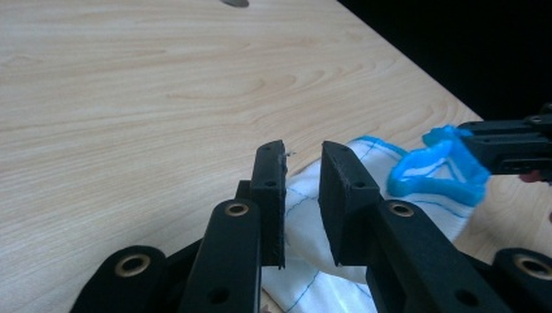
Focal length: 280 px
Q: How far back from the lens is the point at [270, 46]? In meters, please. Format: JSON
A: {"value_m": 0.331}
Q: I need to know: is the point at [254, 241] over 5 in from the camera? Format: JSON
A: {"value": false}
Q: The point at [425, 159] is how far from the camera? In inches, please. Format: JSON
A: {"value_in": 5.4}
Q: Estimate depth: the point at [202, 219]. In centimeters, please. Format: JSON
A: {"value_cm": 16.8}
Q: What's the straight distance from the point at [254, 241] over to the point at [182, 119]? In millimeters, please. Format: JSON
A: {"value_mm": 171}
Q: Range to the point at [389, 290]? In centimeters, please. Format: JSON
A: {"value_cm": 6.3}
